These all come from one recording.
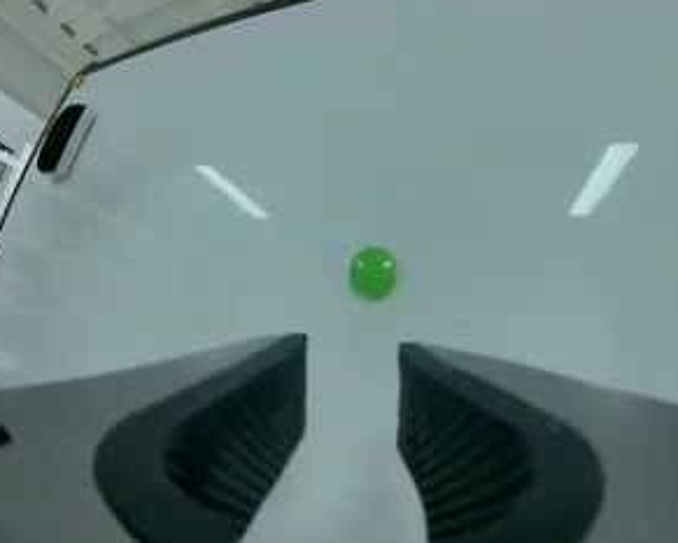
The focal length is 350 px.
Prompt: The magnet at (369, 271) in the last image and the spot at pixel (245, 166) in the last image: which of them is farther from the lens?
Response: The spot at pixel (245, 166) in the last image sits farther back.

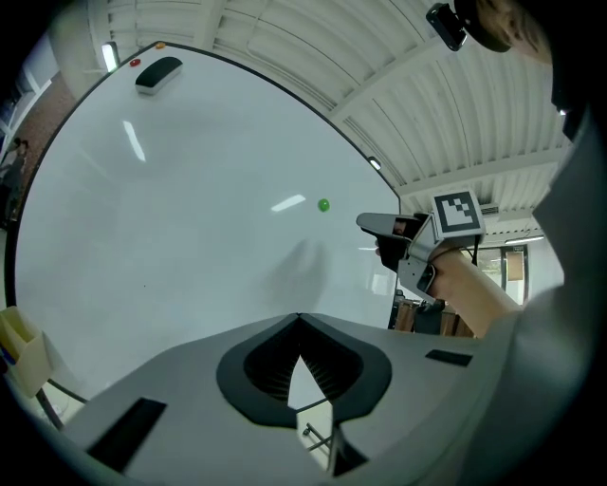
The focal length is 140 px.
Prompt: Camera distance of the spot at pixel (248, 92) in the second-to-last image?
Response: The depth is 31.3 cm.

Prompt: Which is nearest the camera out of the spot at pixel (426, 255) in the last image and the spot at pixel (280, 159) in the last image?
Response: The spot at pixel (426, 255) in the last image, it seems.

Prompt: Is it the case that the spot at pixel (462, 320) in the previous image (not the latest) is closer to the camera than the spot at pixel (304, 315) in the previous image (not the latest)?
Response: Yes.

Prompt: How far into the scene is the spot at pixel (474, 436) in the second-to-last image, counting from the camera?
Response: The depth is 7.9 cm.

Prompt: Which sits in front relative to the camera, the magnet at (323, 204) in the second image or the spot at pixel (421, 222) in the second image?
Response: The spot at pixel (421, 222) in the second image is closer to the camera.

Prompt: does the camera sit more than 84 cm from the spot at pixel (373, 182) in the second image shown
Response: No.

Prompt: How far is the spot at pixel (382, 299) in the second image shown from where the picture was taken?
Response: It's about 51.8 cm away.

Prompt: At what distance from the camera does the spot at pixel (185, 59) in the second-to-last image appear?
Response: The depth is 38.4 cm.

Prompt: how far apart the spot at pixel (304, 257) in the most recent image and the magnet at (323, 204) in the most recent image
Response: I get 14.2 cm.

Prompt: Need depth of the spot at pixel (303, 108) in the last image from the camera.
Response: 33.5 cm.

